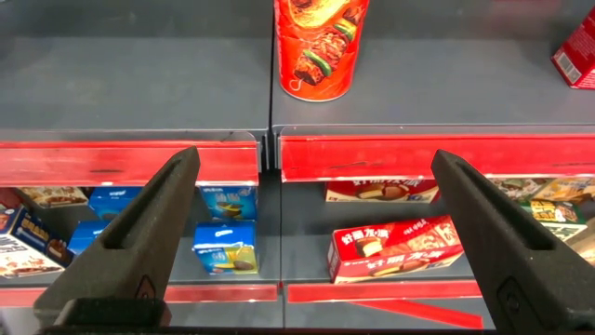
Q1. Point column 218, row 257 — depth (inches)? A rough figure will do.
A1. 20 inches.

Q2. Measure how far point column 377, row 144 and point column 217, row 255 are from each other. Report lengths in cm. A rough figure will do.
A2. 36 centimeters.

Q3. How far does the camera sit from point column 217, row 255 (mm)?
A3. 500 millimeters.

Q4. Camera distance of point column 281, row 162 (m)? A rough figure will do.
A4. 0.25 meters.

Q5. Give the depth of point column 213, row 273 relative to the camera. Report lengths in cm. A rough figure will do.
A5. 56 centimeters.

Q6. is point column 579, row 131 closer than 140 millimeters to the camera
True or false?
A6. False.

